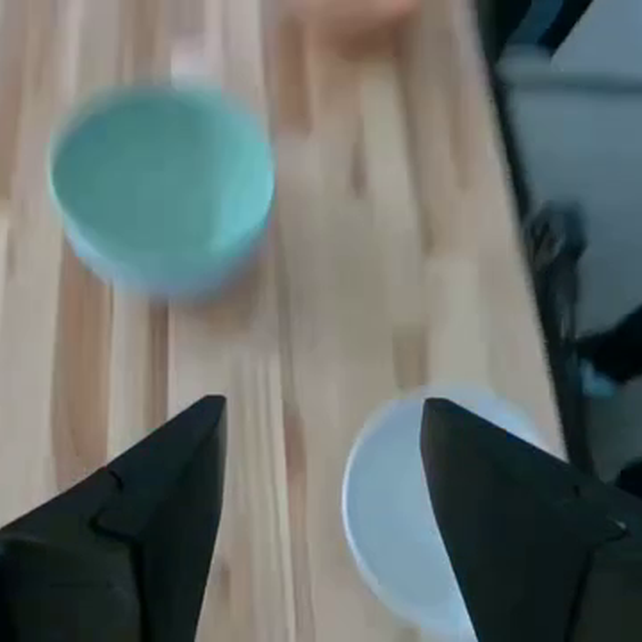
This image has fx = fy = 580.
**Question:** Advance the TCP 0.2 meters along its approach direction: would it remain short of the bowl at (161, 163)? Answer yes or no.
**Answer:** yes

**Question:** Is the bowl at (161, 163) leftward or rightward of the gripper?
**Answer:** left

